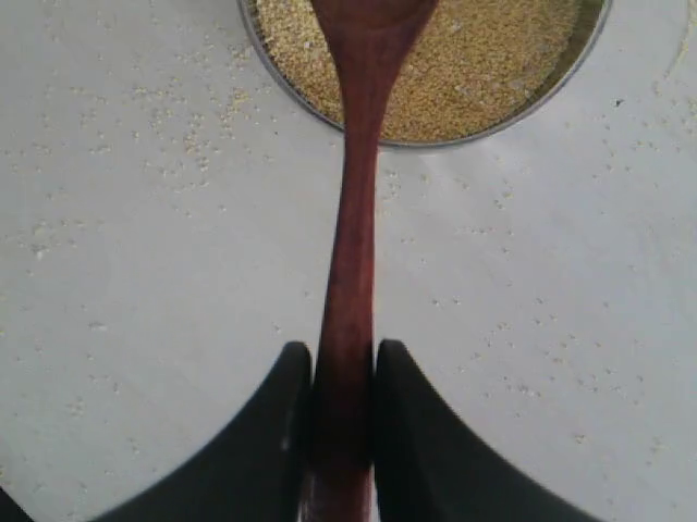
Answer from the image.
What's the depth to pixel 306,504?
0.097 m.
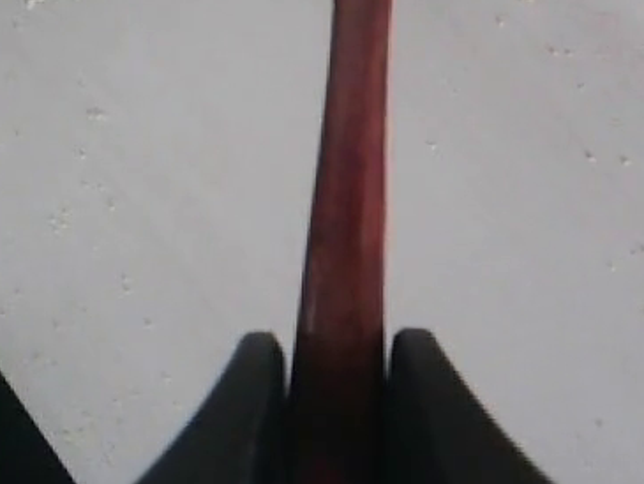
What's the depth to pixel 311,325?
0.108 m.
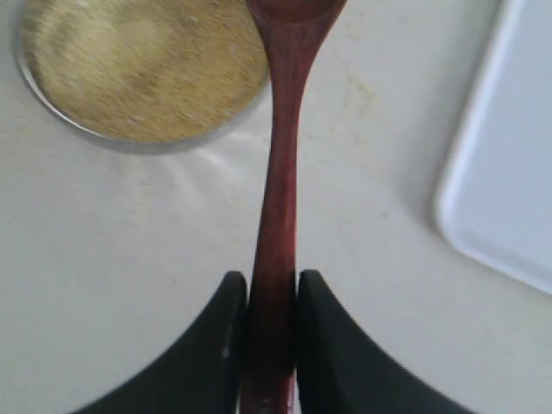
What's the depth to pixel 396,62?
0.326 m.
